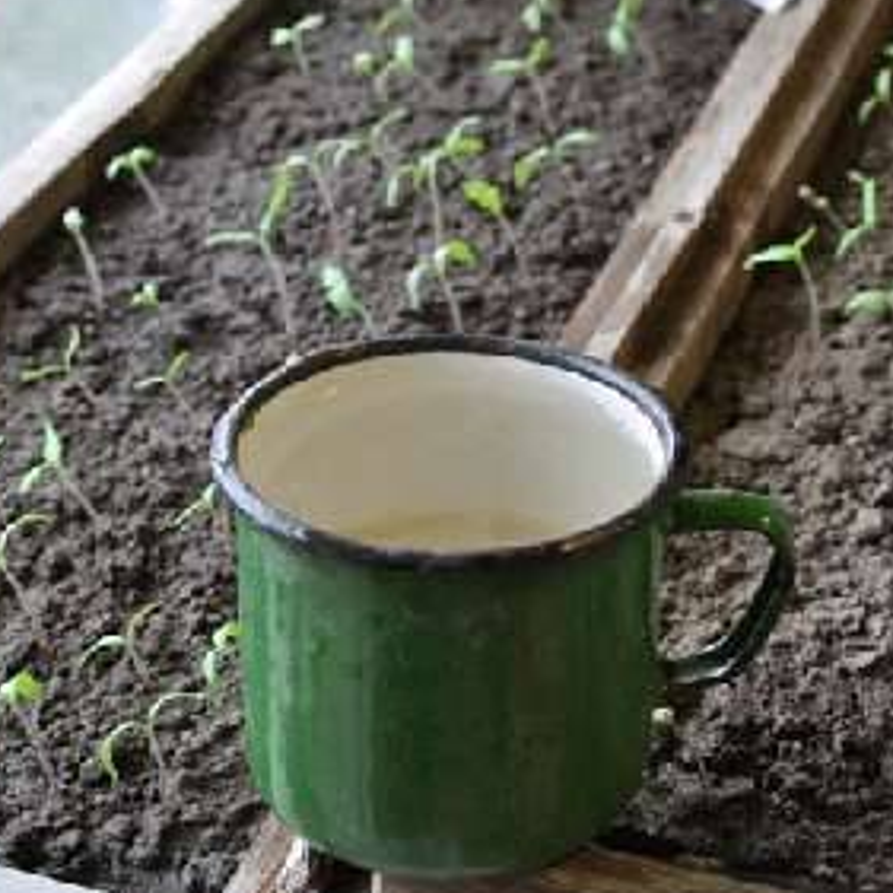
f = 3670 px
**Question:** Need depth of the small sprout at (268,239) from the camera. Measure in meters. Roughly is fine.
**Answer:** about 1.00 meters

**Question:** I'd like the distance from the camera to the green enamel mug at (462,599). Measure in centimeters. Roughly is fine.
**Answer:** about 69 centimeters

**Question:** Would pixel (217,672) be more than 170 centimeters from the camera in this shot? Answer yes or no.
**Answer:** no

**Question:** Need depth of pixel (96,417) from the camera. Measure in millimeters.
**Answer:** about 913 millimeters

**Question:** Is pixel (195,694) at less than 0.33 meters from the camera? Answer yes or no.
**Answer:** no

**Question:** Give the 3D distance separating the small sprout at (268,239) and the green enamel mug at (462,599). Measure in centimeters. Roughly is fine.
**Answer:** about 33 centimeters

